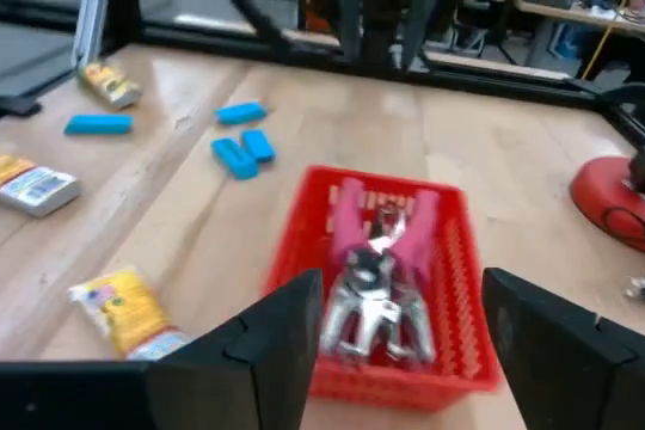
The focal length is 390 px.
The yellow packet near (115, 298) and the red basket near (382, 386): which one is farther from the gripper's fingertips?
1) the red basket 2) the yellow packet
2) the yellow packet
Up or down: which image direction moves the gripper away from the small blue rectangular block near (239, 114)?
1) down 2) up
1) down
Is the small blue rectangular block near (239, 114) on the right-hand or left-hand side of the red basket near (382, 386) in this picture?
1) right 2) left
2) left
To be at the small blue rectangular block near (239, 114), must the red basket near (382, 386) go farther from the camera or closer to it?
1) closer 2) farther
2) farther
